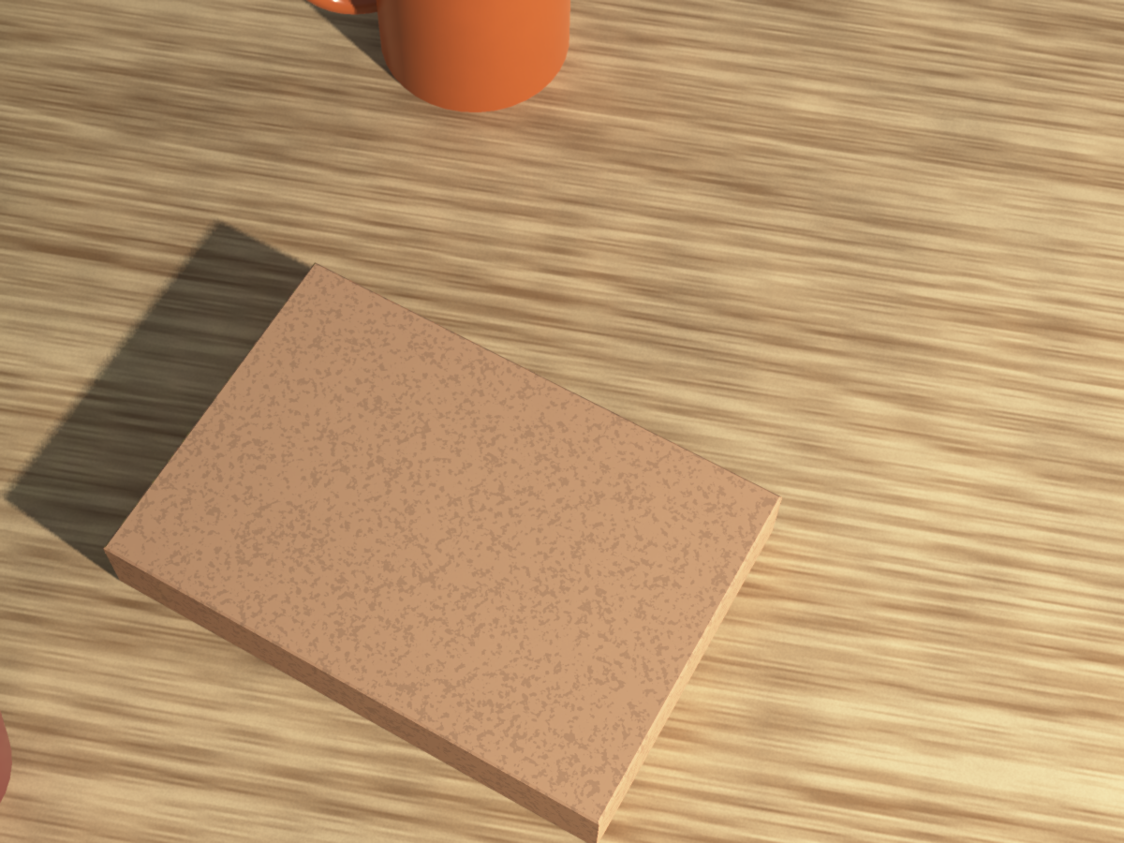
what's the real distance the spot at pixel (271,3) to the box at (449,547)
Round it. 28 cm
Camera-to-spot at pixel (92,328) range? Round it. 70 cm
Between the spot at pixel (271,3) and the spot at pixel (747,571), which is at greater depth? the spot at pixel (271,3)
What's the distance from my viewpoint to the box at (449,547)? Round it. 63 cm
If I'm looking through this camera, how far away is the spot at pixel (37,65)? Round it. 76 cm
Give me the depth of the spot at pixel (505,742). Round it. 59 cm
